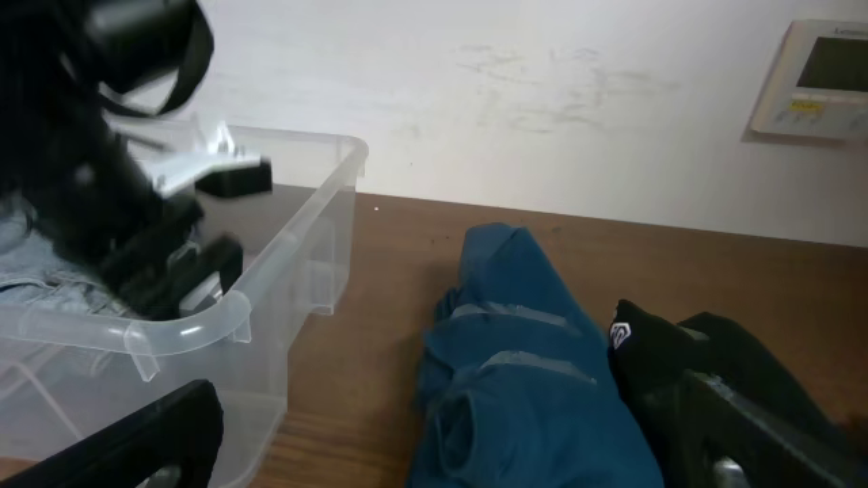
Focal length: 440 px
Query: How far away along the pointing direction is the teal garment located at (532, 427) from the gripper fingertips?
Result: approximately 7.5 centimeters
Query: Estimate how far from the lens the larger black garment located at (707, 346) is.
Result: approximately 30.4 centimeters
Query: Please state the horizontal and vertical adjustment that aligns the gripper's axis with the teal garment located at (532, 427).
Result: right 4.6 centimeters and down 8.8 centimeters
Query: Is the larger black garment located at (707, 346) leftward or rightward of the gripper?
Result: right
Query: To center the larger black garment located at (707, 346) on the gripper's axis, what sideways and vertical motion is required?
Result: right 19.2 centimeters and down 12.1 centimeters
